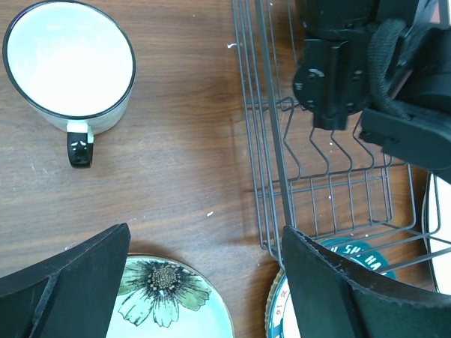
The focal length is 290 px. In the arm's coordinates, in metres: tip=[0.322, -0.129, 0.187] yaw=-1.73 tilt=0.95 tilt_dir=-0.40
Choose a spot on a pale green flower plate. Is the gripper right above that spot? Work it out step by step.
Pale green flower plate: at (171, 316)
Where the gripper would land: (156, 215)
Offset right in the image ≈ 0.014 m
Offset up in the image ≈ -0.100 m
Image right, in the arm's axes = (cos(yaw), sin(yaw)) = (cos(-1.73), sin(-1.73)) = (-0.159, -0.987)
Image up, in the arm's axes = (-sin(yaw), cos(yaw)) = (0.987, -0.159)
Move = offset right × image right + offset up × image up = 0.014 × (-0.159, -0.987) + (-0.100) × (0.987, -0.159) = (-0.101, 0.002) m
Goal = tip + move = (0.322, -0.129) + (-0.101, 0.002) = (0.221, -0.127) m
Length of the move = √((-0.101)² + 0.002²) = 0.101 m
Lined up (within 0.02 m)? 0.101 ≥ 0.02, so no
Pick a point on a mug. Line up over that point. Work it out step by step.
Mug: at (70, 59)
Where the gripper would land: (156, 215)
Offset right in the image ≈ -0.079 m
Offset up in the image ≈ 0.122 m
Image right, in the arm's axes = (cos(yaw), sin(yaw)) = (cos(-1.73), sin(-1.73)) = (-0.159, -0.987)
Image up, in the arm's axes = (-sin(yaw), cos(yaw)) = (0.987, -0.159)
Move = offset right × image right + offset up × image up = -0.079 × (-0.159, -0.987) + 0.122 × (0.987, -0.159) = (0.133, 0.059) m
Goal = tip + move = (0.322, -0.129) + (0.133, 0.059) = (0.455, -0.070) m
Length of the move = √(0.133² + 0.059²) = 0.145 m
Lined up already (within 0.02 m)? 0.145 ≥ 0.02, so no
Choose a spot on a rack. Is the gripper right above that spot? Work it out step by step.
Rack: at (328, 183)
Where the gripper would land: (156, 215)
Offset right in the image ≈ 0.231 m
Offset up in the image ≈ 0.042 m
Image right, in the arm's axes = (cos(yaw), sin(yaw)) = (cos(-1.73), sin(-1.73)) = (-0.159, -0.987)
Image up, in the arm's axes = (-sin(yaw), cos(yaw)) = (0.987, -0.159)
Move = offset right × image right + offset up × image up = 0.231 × (-0.159, -0.987) + 0.042 × (0.987, -0.159) = (0.005, -0.235) m
Goal = tip + move = (0.322, -0.129) + (0.005, -0.235) = (0.327, -0.364) m
Length of the move = √(0.005² + (-0.235)²) = 0.235 m
Lined up (within 0.02 m)? 0.235 ≥ 0.02, so no
